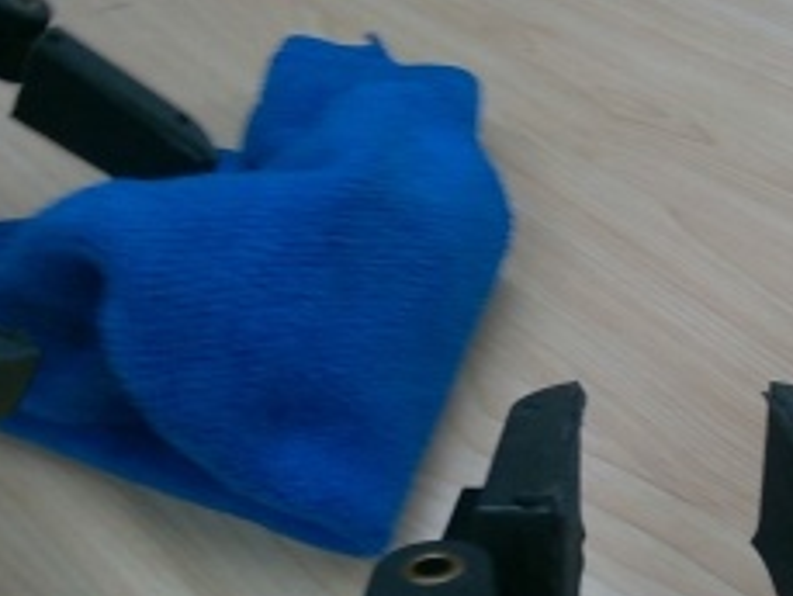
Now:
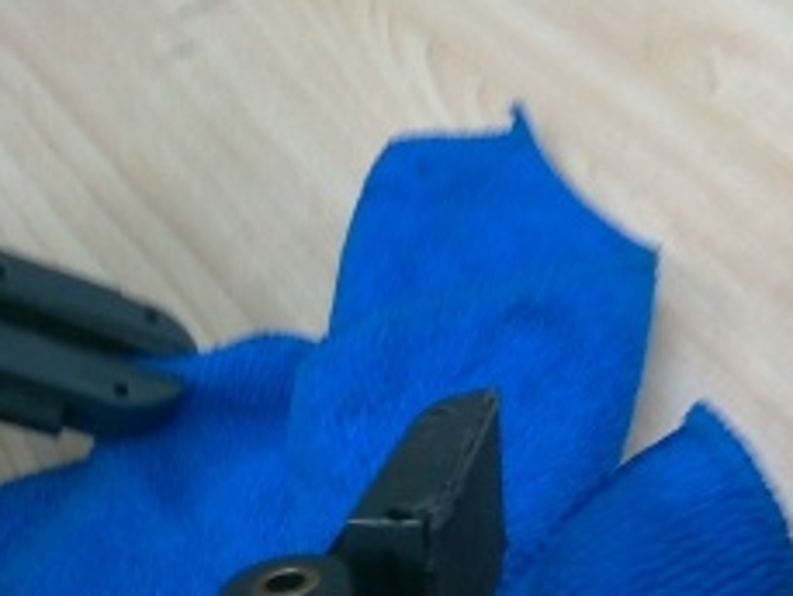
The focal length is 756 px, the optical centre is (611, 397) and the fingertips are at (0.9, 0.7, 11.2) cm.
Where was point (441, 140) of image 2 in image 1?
[322, 42]
